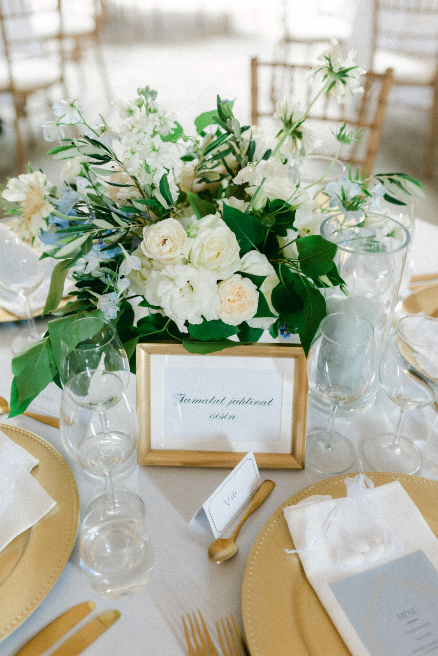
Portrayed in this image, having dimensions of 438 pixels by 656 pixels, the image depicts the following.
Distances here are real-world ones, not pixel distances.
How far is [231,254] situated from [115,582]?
462 millimetres

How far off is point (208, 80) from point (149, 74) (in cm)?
66

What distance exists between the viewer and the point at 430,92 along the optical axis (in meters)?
4.28

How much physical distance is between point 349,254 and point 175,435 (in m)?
0.43

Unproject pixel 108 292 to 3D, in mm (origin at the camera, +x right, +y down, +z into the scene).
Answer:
(-176, -56, 855)

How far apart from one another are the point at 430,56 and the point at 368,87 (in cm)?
221

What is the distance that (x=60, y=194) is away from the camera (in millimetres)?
715

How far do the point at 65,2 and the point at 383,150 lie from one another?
408cm

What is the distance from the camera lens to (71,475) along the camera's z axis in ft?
2.74

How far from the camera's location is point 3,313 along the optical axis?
120 centimetres

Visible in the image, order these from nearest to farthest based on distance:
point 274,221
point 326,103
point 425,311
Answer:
point 274,221, point 425,311, point 326,103

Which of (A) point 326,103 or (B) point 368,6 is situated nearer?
(A) point 326,103

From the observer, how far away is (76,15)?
184 inches

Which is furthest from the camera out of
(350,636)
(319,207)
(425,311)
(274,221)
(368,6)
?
(368,6)

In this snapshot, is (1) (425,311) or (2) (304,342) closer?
(2) (304,342)

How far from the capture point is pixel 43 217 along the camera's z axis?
676mm

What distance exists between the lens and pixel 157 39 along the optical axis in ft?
21.7

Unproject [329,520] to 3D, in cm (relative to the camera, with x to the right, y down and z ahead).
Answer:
(15, 27, 75)

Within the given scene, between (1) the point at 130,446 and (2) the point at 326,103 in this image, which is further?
(2) the point at 326,103

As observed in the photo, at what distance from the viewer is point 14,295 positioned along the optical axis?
1.16 metres

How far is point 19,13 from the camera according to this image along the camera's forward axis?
145 inches

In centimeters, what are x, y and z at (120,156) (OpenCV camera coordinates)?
(-15, -26, 83)

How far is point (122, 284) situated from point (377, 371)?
50cm
